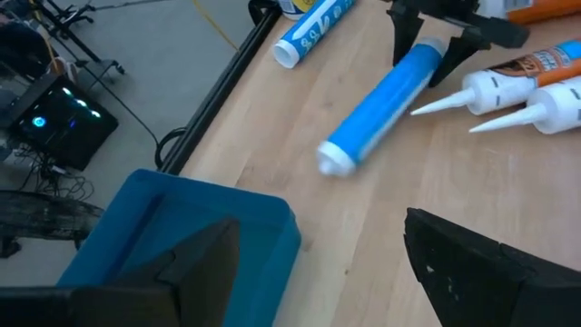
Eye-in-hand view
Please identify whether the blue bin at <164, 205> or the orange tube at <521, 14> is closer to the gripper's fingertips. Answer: The blue bin
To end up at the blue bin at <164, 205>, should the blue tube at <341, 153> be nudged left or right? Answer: Left
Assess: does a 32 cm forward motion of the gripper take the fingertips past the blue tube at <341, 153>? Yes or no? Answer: Yes
